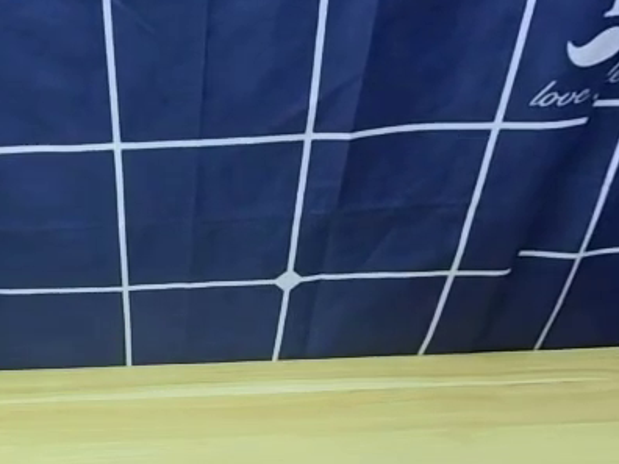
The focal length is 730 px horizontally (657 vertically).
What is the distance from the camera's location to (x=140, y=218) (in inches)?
24.79

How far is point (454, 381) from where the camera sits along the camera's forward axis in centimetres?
78.7

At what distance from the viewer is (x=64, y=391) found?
67.1 centimetres

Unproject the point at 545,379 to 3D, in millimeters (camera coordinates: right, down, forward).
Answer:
(240, 174, 816)

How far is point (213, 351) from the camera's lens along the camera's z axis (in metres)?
0.747

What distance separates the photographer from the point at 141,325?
0.705 metres

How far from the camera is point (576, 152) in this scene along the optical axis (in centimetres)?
72.3

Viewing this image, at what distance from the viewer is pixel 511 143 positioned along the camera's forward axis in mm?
686

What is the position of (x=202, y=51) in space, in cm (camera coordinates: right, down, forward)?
(-8.1, -14.6, 56.6)

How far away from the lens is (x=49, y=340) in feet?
2.272

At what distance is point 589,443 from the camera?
72.8 centimetres

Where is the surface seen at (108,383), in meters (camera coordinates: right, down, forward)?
(-0.196, 0.164, 0.691)
